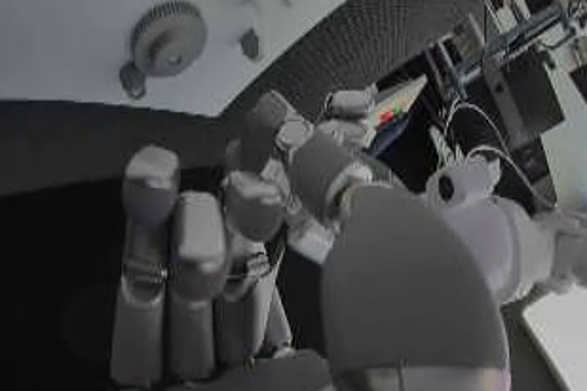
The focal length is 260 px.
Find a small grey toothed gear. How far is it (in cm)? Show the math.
Position in the image: (168, 37)
Opposite edges: (169, 2), (169, 74)
Span in the image = 74 − 2 = 72 px
Physical span ≈ 4.6 cm
Depth = focal length × physical span ÷ span in the image = 260 × 4.6 ÷ 72 = 16.6 cm
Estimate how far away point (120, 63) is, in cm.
16.4
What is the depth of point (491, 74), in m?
0.877
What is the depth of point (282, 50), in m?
0.285
